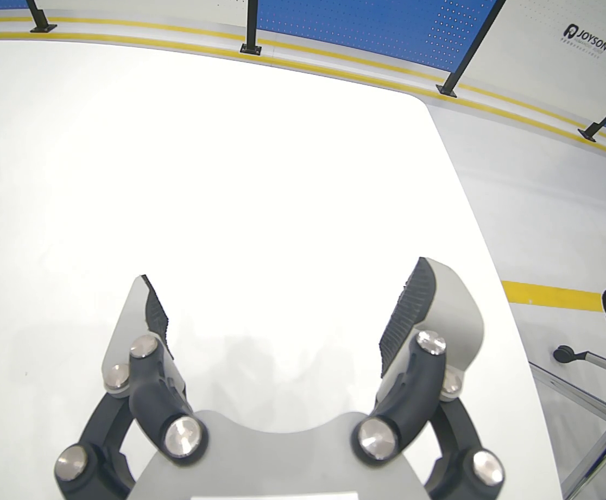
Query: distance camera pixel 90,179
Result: The camera sees pixel 90,179 at a depth of 9.2 inches.
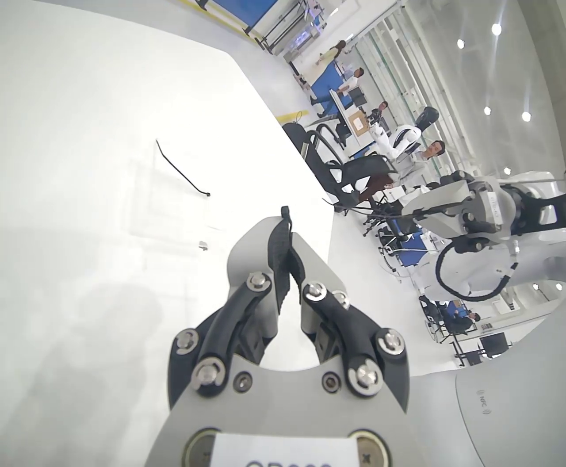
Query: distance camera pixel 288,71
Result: The camera sees pixel 288,71 at a depth of 171.4 inches.
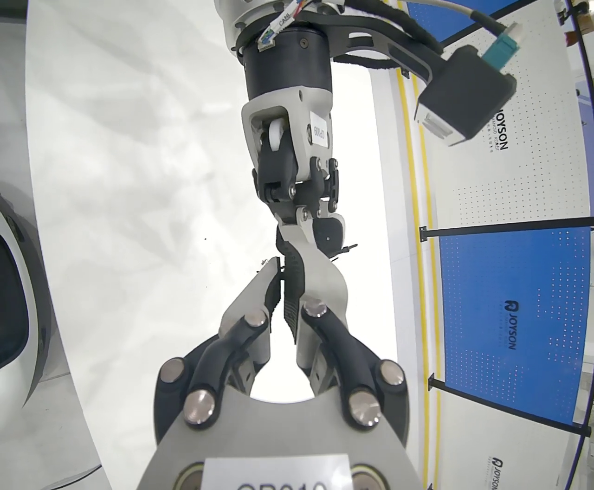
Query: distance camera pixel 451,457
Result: The camera sees pixel 451,457 at a depth of 73.8 inches.
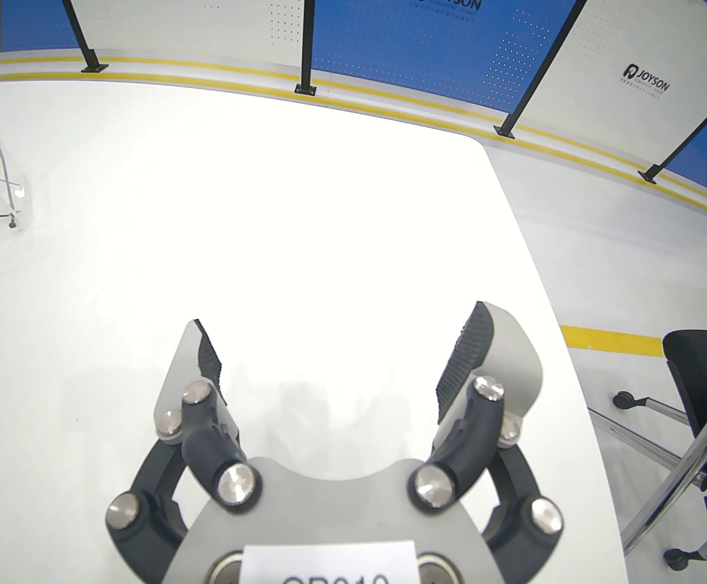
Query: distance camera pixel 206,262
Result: The camera sees pixel 206,262 at a depth of 9.1 inches.
